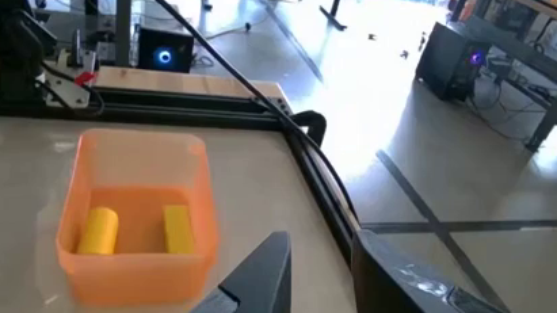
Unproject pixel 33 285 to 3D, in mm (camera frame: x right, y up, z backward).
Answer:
(-205, -108, -366)

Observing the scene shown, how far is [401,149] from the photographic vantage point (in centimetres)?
250.8

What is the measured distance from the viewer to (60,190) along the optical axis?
469 mm

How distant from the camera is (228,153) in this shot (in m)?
0.593

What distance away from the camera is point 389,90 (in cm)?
322.5

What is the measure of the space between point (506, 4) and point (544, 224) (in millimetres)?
1998

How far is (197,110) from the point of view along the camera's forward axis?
0.650 metres

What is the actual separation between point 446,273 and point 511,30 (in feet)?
8.230

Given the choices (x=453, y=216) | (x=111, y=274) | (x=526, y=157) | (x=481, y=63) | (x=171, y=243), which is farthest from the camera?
(x=481, y=63)

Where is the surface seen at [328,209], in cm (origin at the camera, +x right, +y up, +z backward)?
(6.0, -6.3, -52.2)

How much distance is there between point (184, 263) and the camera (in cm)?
34.9

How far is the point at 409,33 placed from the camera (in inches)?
169.34

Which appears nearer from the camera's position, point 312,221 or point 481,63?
point 312,221

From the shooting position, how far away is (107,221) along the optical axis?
1.341 feet

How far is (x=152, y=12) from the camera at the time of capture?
2.177m

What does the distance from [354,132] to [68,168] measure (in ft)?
7.123

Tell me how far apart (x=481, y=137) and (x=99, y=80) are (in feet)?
8.972

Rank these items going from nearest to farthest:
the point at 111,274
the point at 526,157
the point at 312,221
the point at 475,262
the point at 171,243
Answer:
the point at 111,274 < the point at 171,243 < the point at 312,221 < the point at 475,262 < the point at 526,157

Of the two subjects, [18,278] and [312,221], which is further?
[312,221]

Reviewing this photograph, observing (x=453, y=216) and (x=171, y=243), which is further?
(x=453, y=216)

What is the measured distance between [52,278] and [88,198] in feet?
0.342

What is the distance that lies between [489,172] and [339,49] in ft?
5.709

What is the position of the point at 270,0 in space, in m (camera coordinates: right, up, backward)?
(-0.076, 1.564, -4.526)
